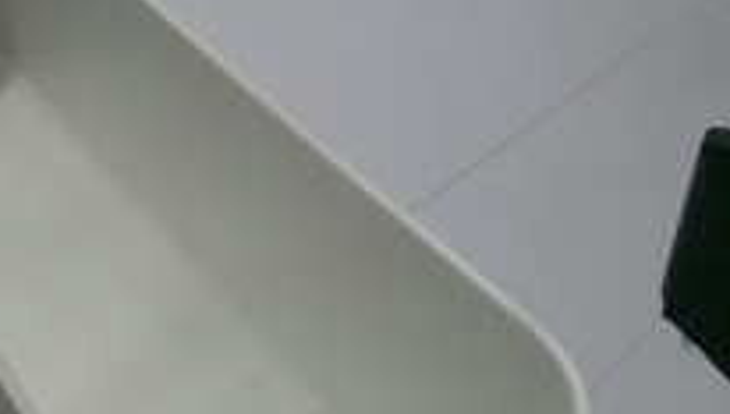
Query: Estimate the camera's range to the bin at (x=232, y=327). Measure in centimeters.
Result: Around 25.6 cm.
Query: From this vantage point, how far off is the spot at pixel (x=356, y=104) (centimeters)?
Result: Around 34.7 cm.
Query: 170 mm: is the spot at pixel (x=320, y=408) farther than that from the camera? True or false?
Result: True.
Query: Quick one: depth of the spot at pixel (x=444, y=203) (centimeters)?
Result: Around 32.1 cm.
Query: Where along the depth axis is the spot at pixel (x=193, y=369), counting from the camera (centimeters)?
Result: Around 24.4 cm.
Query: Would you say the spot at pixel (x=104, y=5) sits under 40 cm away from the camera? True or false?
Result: True.
